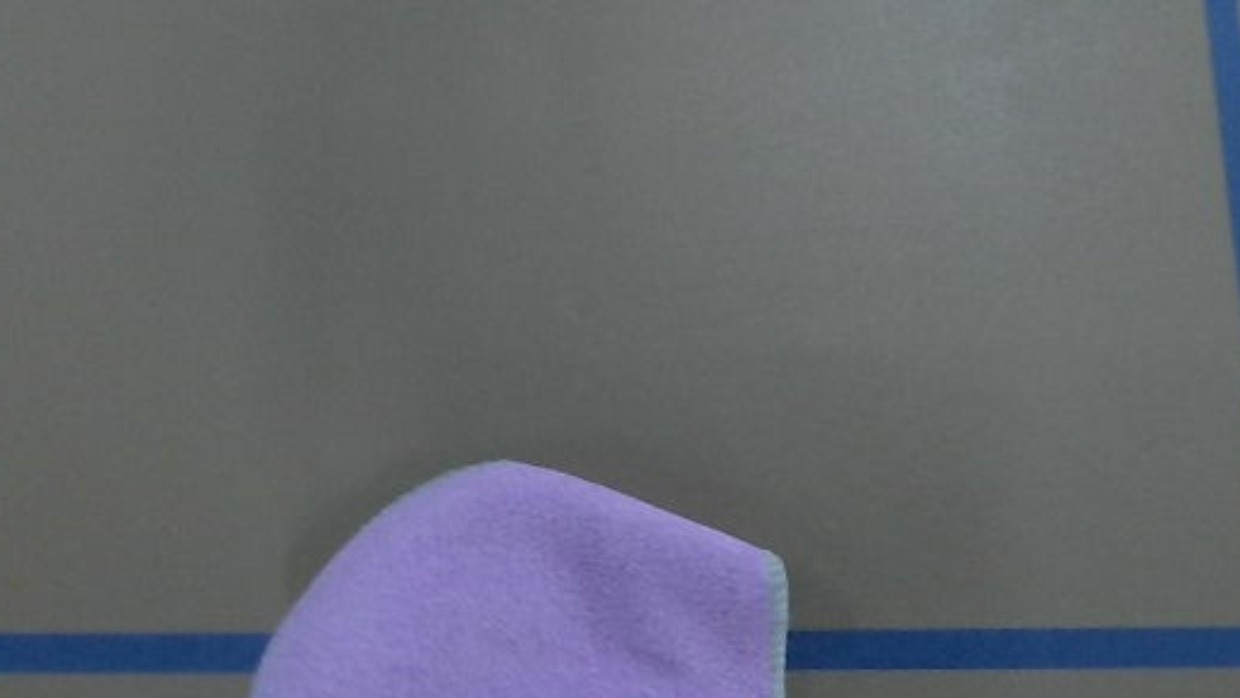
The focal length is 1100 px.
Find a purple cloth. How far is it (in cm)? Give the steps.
Location: (536, 656)
Edge pixels: (268, 651), (782, 651)
Span in the image = 782 - 268 = 514 px
Actual span ≈ 12.3 cm
Distance from the camera = focal length × actual span / span in the image = 1100 × 12.3 / 514 = 26.3 cm
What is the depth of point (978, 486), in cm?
29.7
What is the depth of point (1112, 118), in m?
0.323
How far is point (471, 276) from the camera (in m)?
0.315
